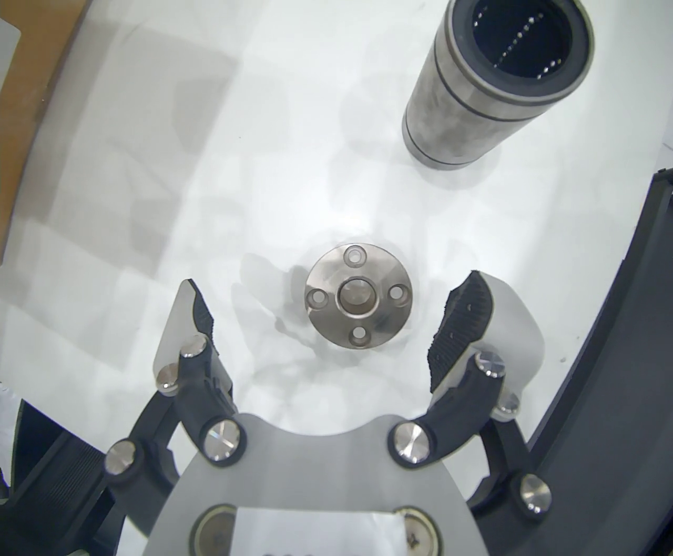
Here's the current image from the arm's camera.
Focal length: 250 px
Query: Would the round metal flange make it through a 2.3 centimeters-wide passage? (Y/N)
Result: N
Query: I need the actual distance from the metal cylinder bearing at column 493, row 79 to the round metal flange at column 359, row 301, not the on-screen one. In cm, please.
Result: Close to 10.1 centimeters.
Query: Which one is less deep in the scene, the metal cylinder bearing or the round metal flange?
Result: It looks like the metal cylinder bearing is nearer.
